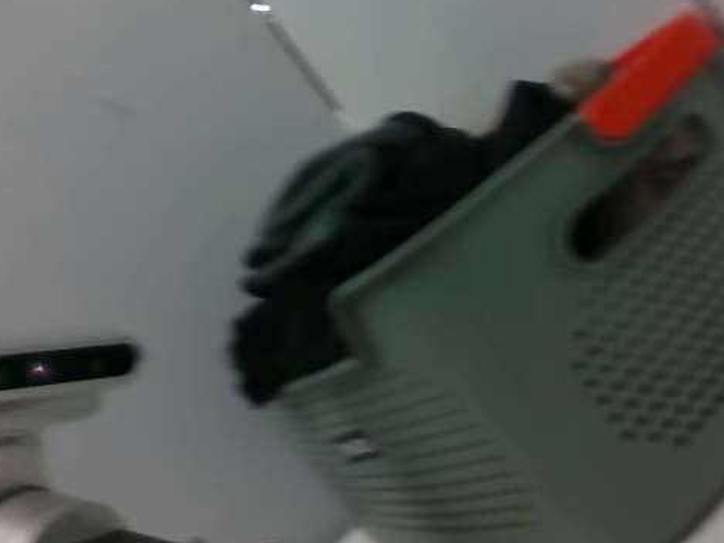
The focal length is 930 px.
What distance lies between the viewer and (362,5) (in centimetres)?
72.7

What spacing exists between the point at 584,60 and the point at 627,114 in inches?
4.48

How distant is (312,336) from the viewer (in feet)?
1.84

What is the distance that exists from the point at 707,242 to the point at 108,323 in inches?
18.74

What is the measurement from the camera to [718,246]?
492 millimetres

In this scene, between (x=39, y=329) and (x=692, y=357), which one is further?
(x=39, y=329)

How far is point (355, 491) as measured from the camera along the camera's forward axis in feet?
2.08

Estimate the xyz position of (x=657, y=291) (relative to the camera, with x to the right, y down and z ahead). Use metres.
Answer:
(0.149, 0.010, 0.470)

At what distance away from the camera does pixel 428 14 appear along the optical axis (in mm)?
679

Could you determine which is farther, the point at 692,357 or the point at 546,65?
the point at 546,65

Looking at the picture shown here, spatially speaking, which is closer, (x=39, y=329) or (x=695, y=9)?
(x=695, y=9)

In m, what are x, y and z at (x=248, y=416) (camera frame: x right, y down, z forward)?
(-0.096, 0.122, 0.793)

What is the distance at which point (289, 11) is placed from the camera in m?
0.81

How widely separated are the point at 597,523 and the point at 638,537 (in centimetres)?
2.1

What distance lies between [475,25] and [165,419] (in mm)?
398

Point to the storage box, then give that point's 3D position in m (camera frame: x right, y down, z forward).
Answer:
(604,376), at (0.118, 0.051, 0.455)

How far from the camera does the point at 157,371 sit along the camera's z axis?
0.77 m

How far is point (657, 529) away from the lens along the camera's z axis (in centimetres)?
46.0
